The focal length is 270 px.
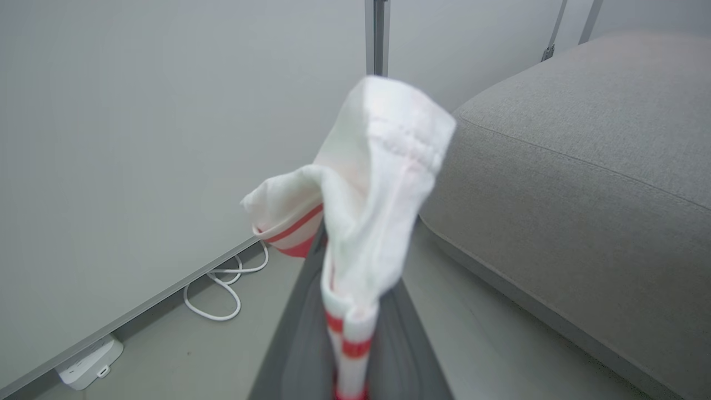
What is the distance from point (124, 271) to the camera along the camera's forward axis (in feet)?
1.456

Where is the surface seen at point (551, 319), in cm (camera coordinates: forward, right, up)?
(42.4, 31.5, -20.8)

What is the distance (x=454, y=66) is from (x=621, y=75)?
0.490m

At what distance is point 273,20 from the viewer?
43.5cm

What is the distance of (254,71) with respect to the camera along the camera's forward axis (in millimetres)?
451

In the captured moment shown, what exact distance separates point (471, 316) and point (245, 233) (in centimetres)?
49.3

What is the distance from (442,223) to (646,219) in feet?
0.899

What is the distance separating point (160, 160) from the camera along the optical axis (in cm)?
41.3

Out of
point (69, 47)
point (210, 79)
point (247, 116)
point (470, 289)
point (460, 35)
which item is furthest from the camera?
point (460, 35)

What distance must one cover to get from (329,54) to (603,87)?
0.465m

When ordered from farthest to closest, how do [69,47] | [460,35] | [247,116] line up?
[460,35] > [247,116] > [69,47]

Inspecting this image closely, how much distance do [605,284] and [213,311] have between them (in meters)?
0.664

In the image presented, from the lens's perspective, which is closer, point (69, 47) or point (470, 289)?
point (69, 47)

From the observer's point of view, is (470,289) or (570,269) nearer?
(570,269)

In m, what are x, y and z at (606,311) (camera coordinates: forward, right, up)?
(0.332, 0.323, -0.157)

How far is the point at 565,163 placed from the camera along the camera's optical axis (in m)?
0.328

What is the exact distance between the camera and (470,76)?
3.111ft

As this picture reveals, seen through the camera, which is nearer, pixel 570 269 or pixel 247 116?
pixel 570 269

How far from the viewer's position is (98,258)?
1.339 ft

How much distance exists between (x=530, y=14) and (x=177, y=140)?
130.9 centimetres

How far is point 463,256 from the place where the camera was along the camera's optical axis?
1.675 feet

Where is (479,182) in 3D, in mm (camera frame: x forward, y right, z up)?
(408, 188, 12)

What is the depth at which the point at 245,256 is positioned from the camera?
2.174ft
